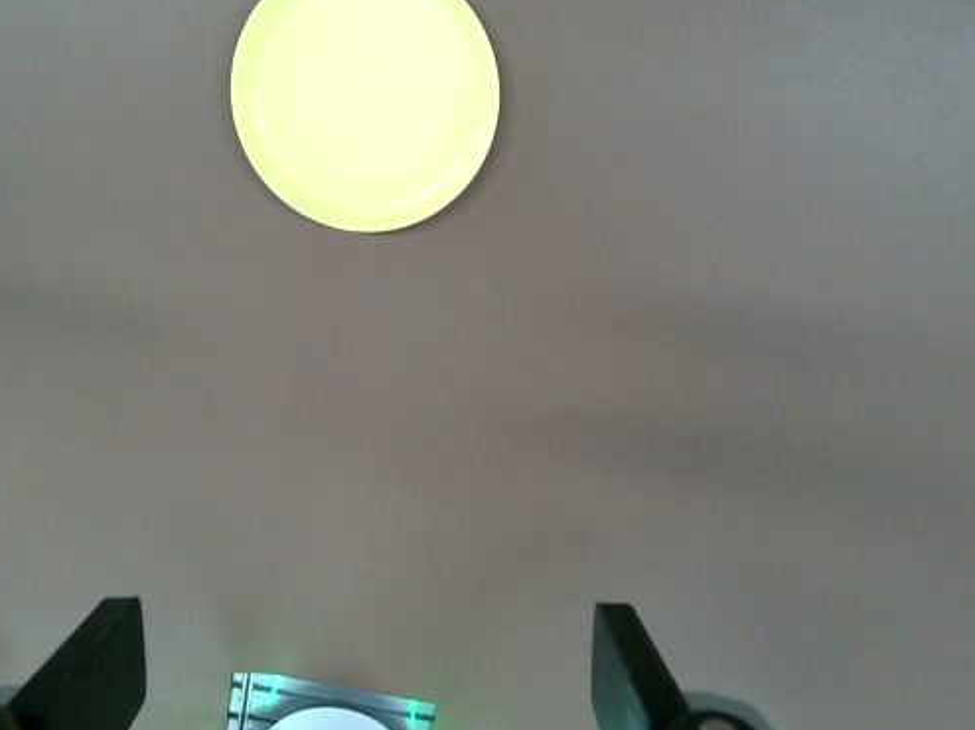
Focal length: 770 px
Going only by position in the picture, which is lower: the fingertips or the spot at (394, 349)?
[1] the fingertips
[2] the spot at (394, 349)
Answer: [1]
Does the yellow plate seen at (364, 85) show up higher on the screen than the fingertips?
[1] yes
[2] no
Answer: [1]
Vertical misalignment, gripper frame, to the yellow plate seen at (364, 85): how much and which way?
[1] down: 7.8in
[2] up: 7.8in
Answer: [2]
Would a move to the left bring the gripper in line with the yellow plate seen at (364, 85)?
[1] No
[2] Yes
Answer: [2]
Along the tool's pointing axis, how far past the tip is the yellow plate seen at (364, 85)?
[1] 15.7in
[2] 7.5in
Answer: [1]
